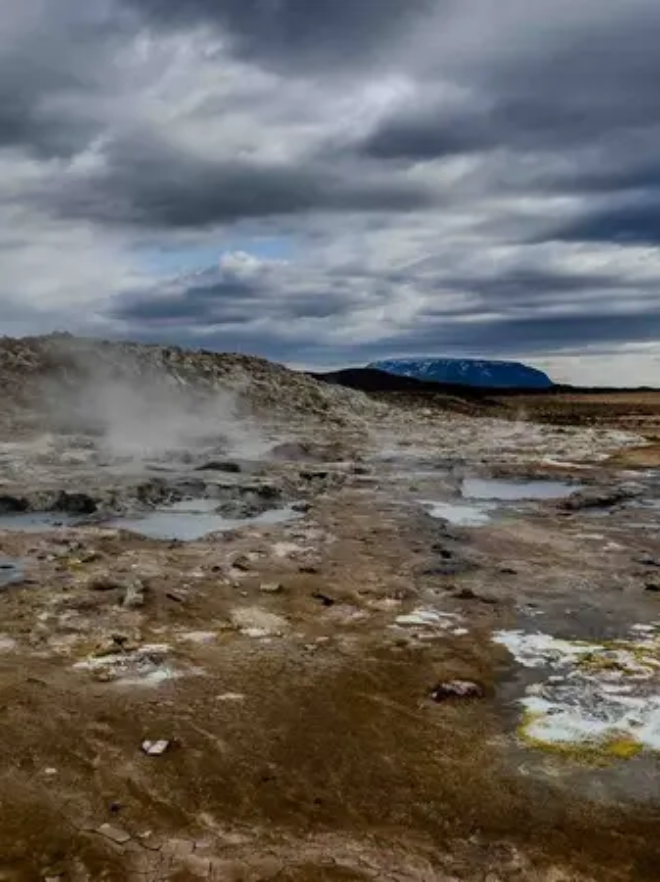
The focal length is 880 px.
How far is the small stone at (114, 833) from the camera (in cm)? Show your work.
Endpoints: (99, 825), (128, 842)
Actual size ≈ 20.4 cm
Size in the image = √((128 - 99)² + (842 - 825)²) = 34 px
Depth = focal length × actual size / size in the image = 880 × 20.4 / 34 = 528.0 cm
